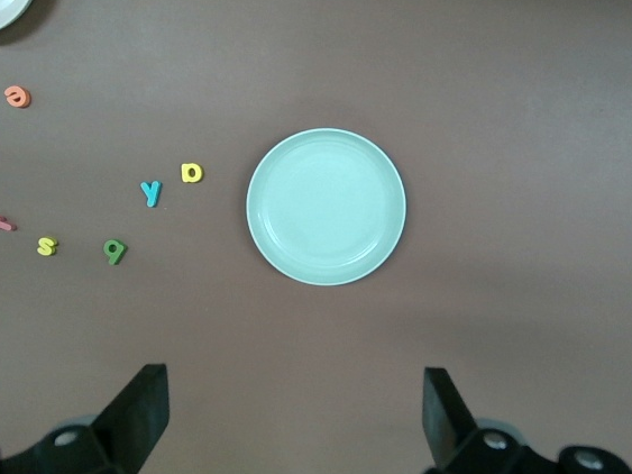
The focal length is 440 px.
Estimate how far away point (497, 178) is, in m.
0.56
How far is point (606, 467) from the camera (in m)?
0.09
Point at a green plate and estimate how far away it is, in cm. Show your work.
Position in the image: (326, 207)
Opposite edges: (246, 207), (406, 207)
Span in the image = 406 - 246 = 160 px
Actual span ≈ 20.0 cm
Distance = focal length × actual span / span in the image = 440 × 20.0 / 160 = 55.0 cm
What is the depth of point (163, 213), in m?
0.57
